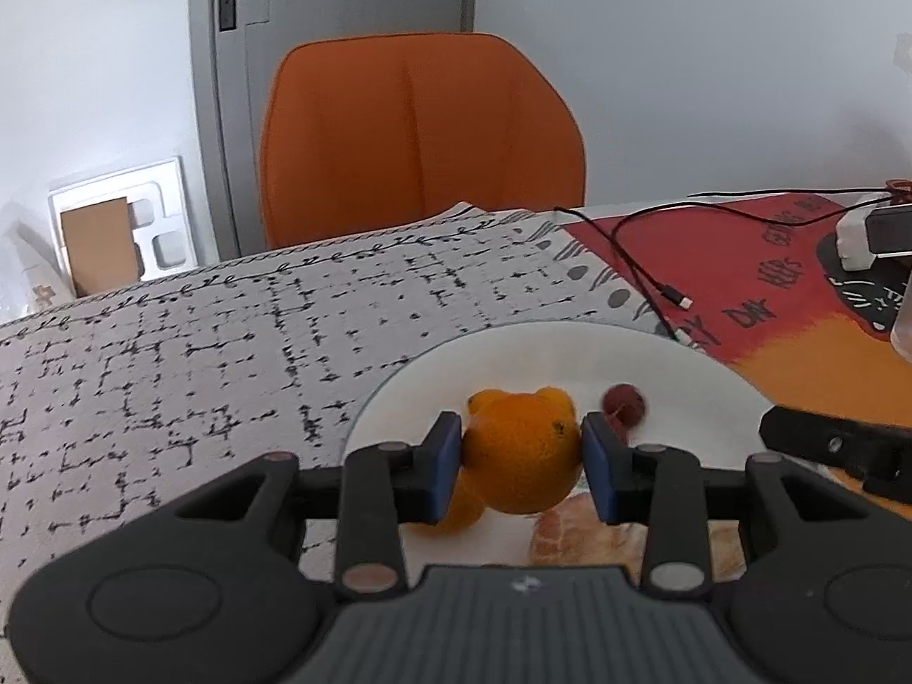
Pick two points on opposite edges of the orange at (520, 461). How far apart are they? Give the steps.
Actual size ≈ 3.4 cm
Edge pixels: (519, 393), (521, 515)
Size in the image = √((521 - 519)² + (515 - 393)²) = 122 px
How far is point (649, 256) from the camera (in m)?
0.466
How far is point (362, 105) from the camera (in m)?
0.630
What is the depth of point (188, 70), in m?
1.159
